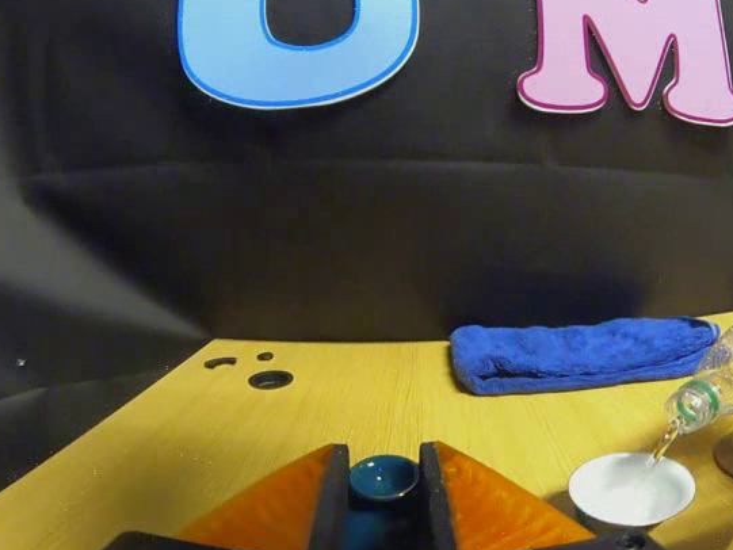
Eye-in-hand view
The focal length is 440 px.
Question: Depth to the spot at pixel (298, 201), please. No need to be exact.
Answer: 20 inches

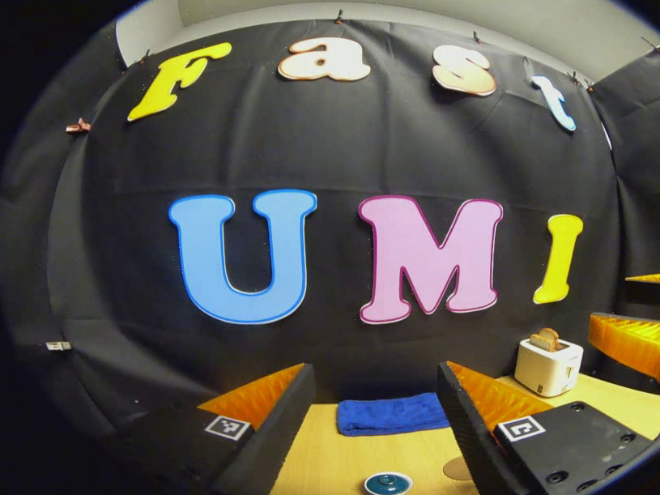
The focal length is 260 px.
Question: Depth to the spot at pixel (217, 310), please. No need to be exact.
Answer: 20 inches

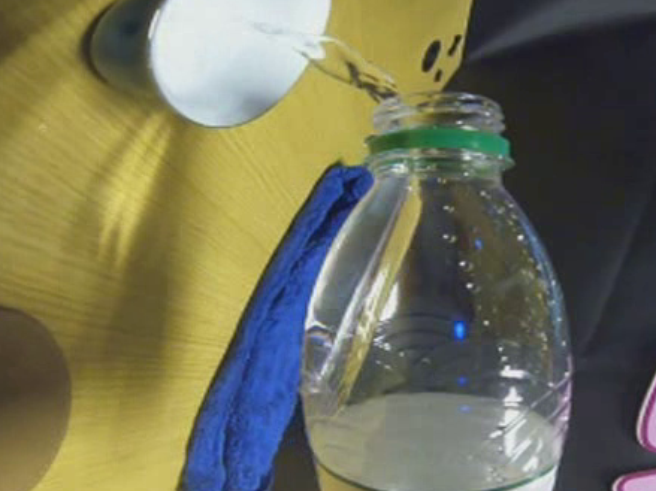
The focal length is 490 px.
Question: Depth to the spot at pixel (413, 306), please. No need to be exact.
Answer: 4 inches

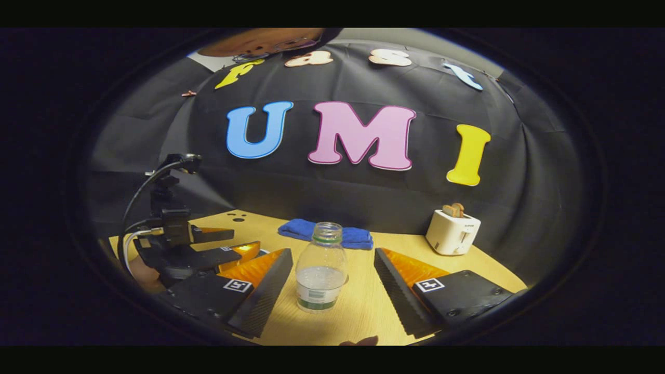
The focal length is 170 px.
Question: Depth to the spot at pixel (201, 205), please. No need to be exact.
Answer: 28 inches

